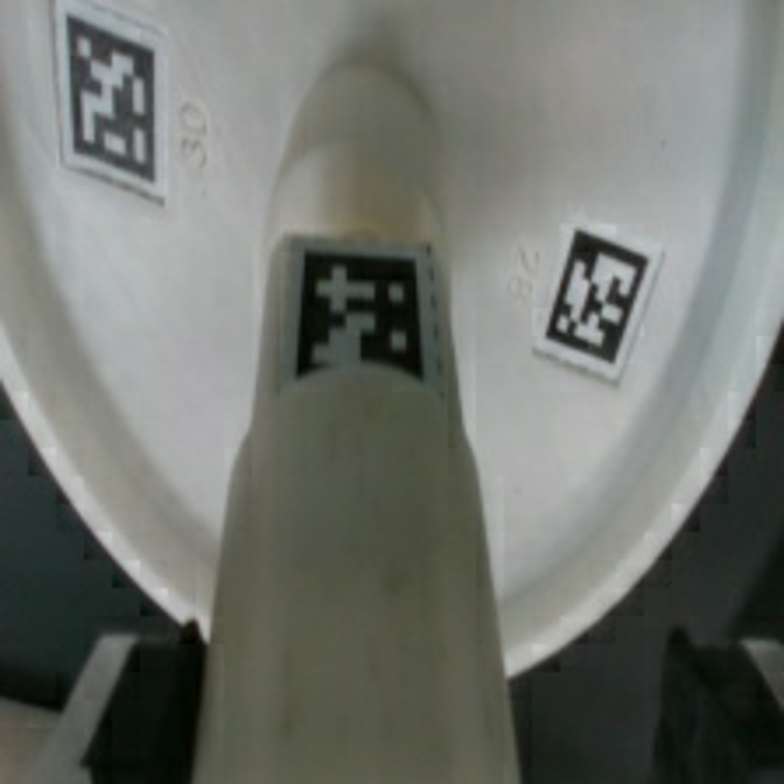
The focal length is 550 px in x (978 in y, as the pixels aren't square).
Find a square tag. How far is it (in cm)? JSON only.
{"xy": [110, 68], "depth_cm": 13.0}
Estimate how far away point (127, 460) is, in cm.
17.1
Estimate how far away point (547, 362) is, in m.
0.152
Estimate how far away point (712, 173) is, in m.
0.131
